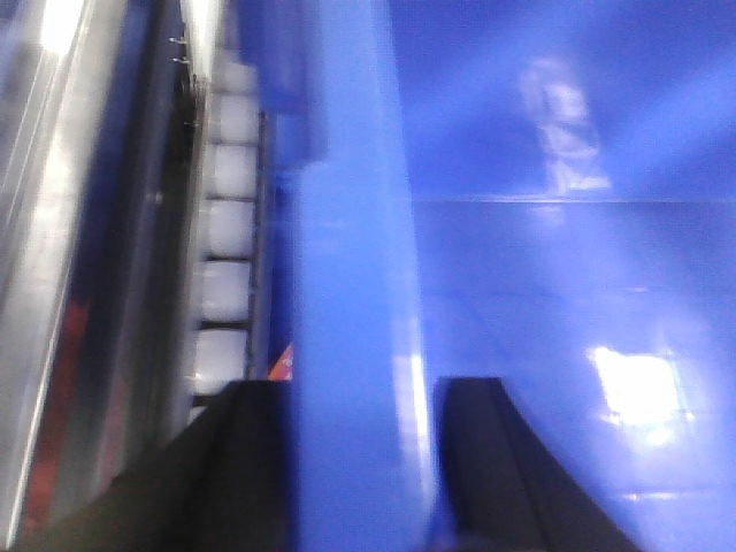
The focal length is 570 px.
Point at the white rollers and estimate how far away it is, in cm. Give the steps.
Location: (224, 230)
Opposite edges: (206, 228), (253, 228)
Apparent span = 253 - 206 = 47 px
Actual span ≈ 2.6 cm
Distance from the camera = focal length × actual span / apparent span = 570 × 2.6 / 47 = 31.5 cm
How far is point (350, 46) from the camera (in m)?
0.128
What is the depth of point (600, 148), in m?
0.295
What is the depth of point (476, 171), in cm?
29.9
